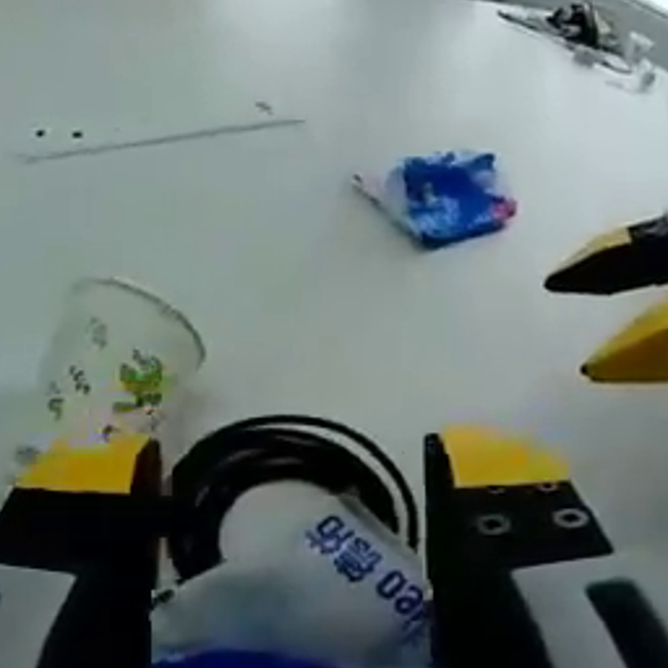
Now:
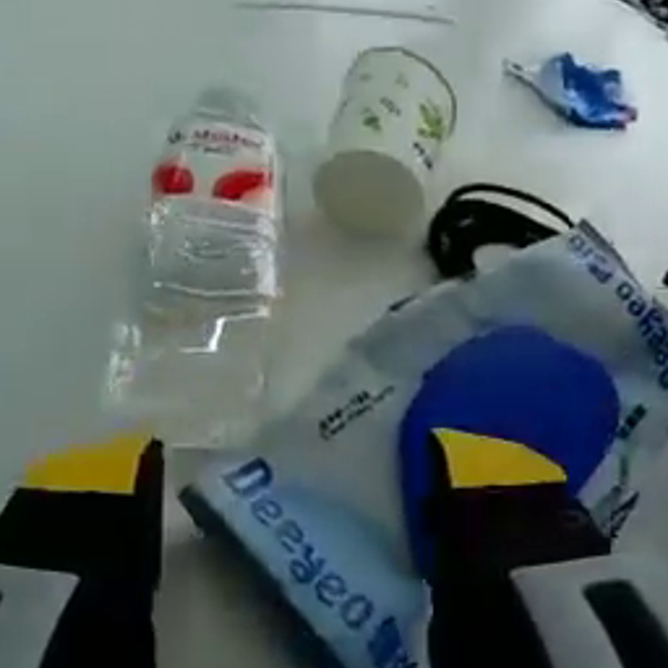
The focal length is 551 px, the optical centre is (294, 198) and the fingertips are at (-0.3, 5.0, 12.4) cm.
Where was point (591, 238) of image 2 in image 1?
[356, 510]
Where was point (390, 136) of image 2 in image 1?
[72, 422]
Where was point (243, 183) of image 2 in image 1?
out of view
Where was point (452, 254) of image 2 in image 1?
[204, 512]
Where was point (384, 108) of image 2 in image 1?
[72, 382]
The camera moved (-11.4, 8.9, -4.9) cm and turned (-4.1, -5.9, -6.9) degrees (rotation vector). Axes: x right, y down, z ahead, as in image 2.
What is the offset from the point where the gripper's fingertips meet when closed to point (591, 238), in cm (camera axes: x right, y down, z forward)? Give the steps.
In image 1: (356, 510)
Lens distortion: too large to triangulate
Depth by eye ≈ 23.5 cm
Right of the camera ≈ 14.2 cm
Down from the camera ≈ 1.9 cm
Offset = (right, down, depth) - fingertips = (14.2, 1.9, 23.5) - (-0.3, 5.0, 12.4) = (14.5, -3.1, 11.1) cm
Between the fingers? no
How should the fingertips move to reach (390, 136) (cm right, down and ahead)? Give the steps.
In image 1: (72, 422)
Lens distortion: too large to triangulate
Depth by eye ≈ 24.1 cm
Right of the camera = (x - centre x) × depth / focal length = (390 - 294) × 24.1 / 551 = 4.2 cm
Down from the camera = (y - centre y) × depth / focal length = (136 - 198) × 24.1 / 551 = -2.7 cm
Offset = (right, down, depth) - fingertips = (4.2, -2.7, 24.1) - (-0.3, 5.0, 12.4) = (4.5, -7.7, 11.7) cm
Between the fingers? no
